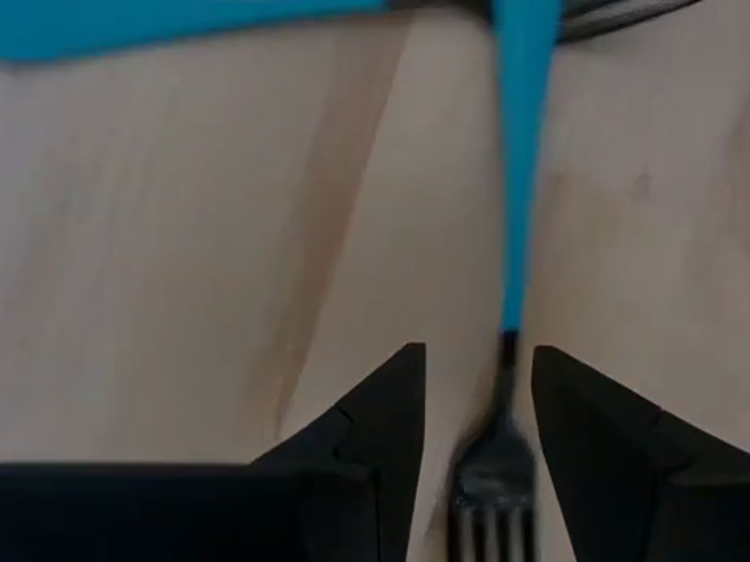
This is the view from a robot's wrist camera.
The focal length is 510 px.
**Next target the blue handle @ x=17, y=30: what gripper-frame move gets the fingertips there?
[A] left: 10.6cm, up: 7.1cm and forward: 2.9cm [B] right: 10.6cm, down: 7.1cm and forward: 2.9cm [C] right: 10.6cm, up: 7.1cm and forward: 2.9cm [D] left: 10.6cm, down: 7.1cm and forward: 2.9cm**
[A]

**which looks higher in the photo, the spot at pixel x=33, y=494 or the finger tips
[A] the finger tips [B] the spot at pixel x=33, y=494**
[A]

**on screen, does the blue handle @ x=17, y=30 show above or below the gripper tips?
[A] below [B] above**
[B]

